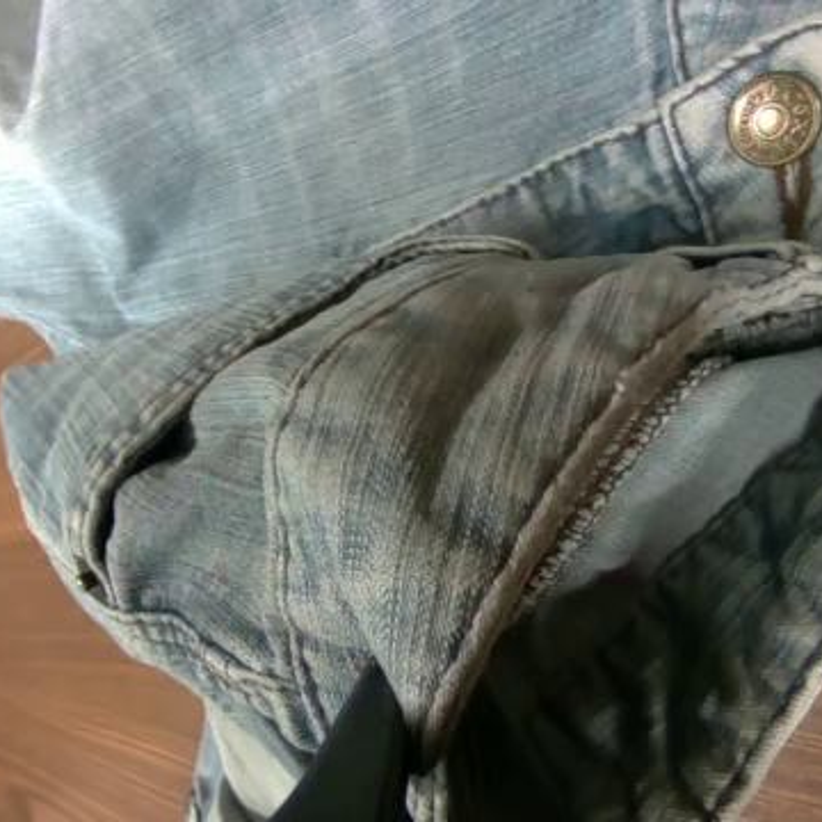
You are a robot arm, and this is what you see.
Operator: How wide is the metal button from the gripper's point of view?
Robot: around 17 millimetres
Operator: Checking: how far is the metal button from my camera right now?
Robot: around 143 millimetres
